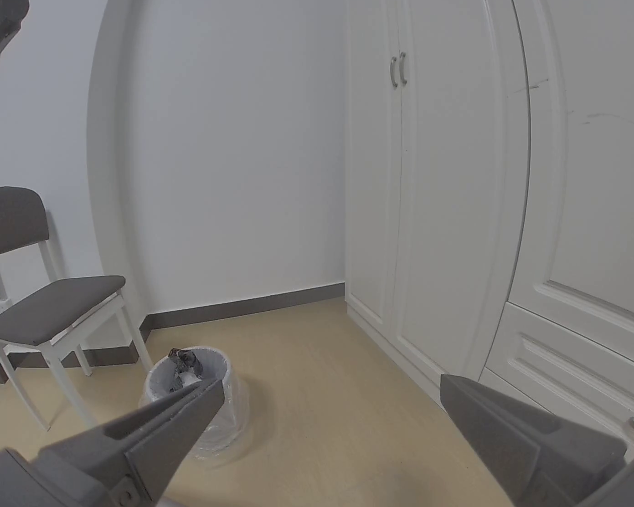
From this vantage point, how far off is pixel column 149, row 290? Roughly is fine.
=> I'd say 105 cm.
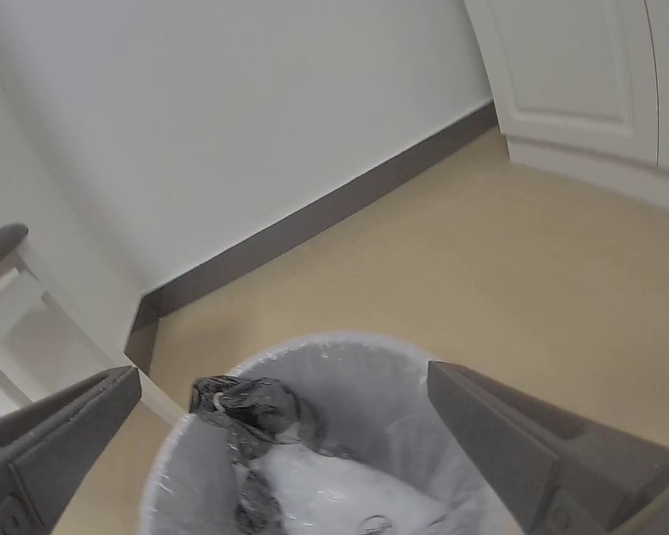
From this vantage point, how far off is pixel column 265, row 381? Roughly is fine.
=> I'd say 24 cm.
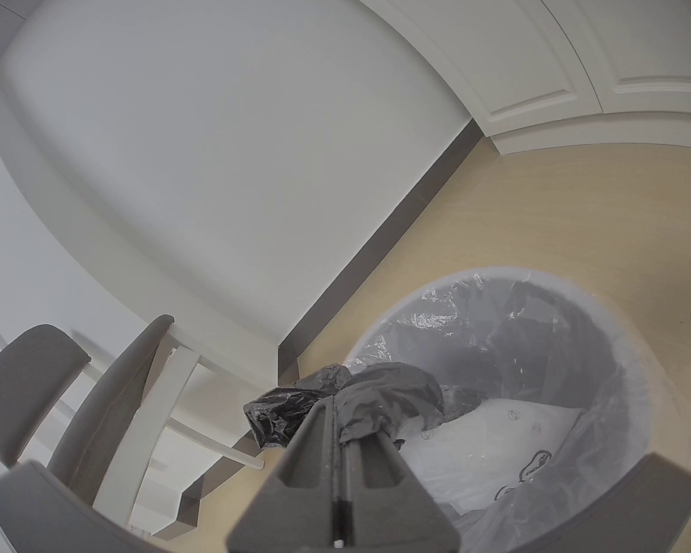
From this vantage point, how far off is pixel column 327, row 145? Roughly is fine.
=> I'd say 70 cm.
